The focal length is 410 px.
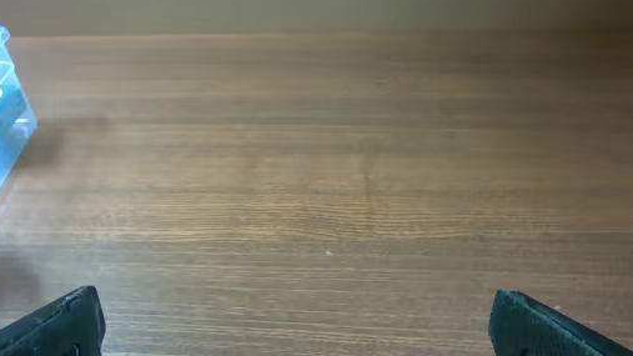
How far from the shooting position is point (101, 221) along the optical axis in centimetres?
31.5

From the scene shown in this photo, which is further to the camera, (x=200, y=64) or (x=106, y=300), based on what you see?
(x=200, y=64)

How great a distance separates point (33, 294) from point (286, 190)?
193 millimetres

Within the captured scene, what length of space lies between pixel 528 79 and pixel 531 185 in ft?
0.655

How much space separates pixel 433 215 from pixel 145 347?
22.5cm

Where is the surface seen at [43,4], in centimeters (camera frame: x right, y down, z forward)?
(-38.5, -24.4, 54.5)

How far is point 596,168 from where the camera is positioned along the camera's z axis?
1.223ft

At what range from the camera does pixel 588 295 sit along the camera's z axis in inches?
10.88

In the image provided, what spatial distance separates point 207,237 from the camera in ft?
1.003

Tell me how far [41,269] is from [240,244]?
140mm

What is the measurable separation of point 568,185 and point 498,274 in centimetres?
12.8

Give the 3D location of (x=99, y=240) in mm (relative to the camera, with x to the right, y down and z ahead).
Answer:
(-164, 47, 302)

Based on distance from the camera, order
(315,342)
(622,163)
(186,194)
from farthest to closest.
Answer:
(622,163) → (186,194) → (315,342)

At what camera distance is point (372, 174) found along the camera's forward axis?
14.20 inches

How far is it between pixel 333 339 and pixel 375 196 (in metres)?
0.128

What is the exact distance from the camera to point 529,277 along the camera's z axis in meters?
0.285

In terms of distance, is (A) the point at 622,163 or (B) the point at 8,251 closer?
(B) the point at 8,251

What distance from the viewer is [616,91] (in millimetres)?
474

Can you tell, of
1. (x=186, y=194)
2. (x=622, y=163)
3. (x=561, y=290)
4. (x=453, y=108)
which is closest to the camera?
(x=561, y=290)

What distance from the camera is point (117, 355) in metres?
0.240

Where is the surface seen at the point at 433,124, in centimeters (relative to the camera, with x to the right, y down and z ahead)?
(12.1, -5.6, 41.9)

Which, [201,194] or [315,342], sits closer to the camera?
[315,342]

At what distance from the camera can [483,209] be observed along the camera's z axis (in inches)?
13.08
